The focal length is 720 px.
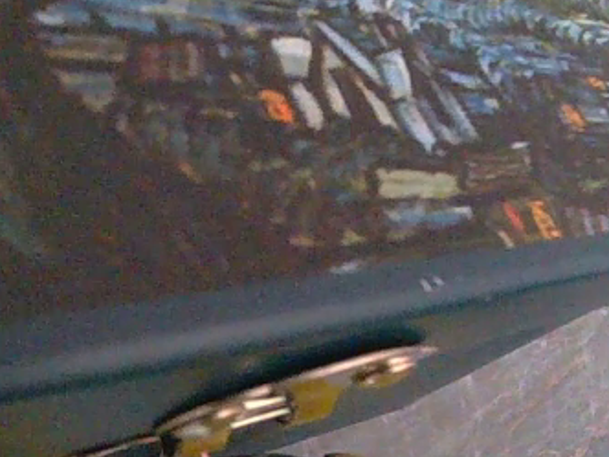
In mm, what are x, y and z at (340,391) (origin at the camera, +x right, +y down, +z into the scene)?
(3, 15, 65)

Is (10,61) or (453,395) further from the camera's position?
(453,395)

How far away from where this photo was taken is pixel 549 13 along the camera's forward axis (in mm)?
86

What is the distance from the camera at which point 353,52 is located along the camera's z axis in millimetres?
66

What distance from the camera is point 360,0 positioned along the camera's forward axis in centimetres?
7.0

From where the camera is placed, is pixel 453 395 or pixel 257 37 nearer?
pixel 257 37

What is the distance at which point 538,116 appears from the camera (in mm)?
75

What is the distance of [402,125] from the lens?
0.065 m

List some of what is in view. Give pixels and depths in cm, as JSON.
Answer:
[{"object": "clasp", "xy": [365, 373], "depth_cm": 6.4}]

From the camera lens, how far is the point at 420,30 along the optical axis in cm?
7.3

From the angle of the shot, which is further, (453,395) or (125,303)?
(453,395)

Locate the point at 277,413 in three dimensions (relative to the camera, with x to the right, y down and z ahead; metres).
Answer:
(-0.002, 0.016, 0.063)

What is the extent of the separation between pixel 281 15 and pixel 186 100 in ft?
0.048

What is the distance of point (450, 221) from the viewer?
0.062m

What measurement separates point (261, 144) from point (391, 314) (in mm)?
17

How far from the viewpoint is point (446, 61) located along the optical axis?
0.072 meters

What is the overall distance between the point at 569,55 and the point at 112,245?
0.059 meters
